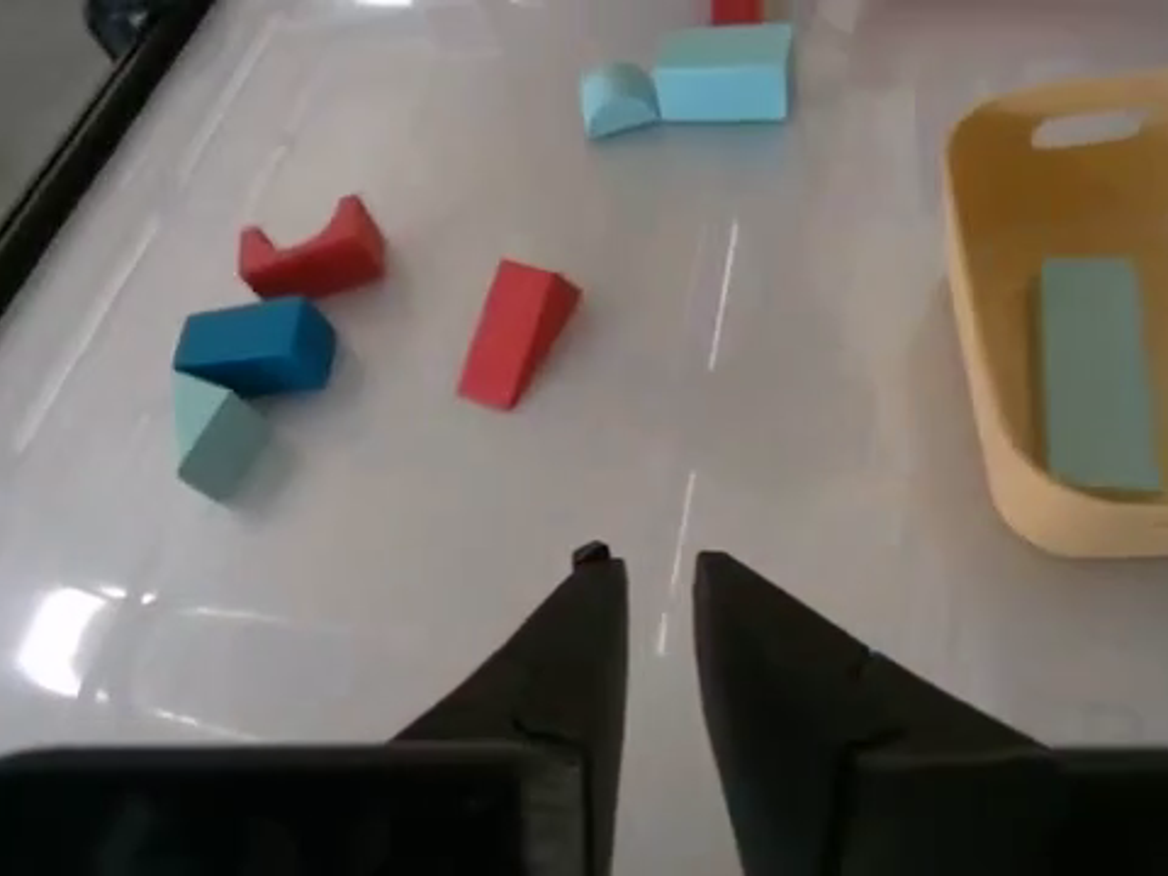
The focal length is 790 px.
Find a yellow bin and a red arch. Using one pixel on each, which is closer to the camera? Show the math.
Yellow bin: at (1122, 147), depth ≈ 26.1 cm
Red arch: at (312, 249), depth ≈ 35.4 cm
Comparison: 26.1 < 35.4
Closer: yellow bin
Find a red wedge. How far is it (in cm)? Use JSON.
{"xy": [514, 329], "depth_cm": 31.4}
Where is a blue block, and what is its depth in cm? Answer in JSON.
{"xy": [256, 346], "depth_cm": 32.9}
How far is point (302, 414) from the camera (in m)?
0.340
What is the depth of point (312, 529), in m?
0.309
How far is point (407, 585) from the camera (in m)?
0.286
